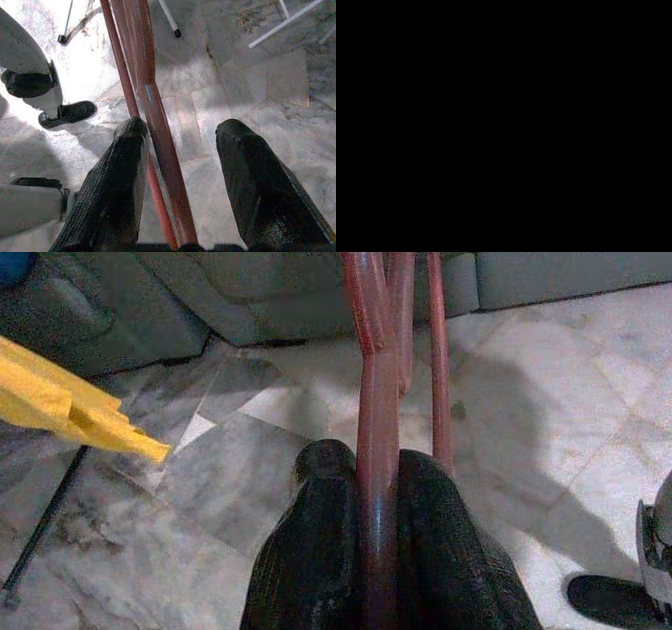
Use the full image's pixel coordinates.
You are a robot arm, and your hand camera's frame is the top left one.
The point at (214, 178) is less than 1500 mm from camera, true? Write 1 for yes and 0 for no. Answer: 1
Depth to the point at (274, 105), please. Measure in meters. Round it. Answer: 0.89 m
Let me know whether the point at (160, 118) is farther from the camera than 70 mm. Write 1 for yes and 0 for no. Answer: 1
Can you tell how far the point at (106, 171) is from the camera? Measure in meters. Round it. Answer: 0.06 m
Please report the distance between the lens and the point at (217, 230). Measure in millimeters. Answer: 717 mm
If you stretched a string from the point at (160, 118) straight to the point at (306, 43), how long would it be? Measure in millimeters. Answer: 1202 mm
